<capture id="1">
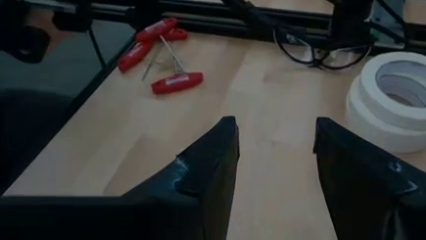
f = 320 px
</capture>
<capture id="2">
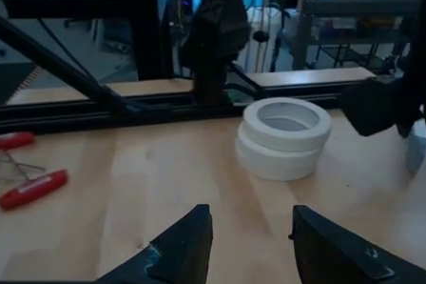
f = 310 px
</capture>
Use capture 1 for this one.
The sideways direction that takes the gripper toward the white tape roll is right.
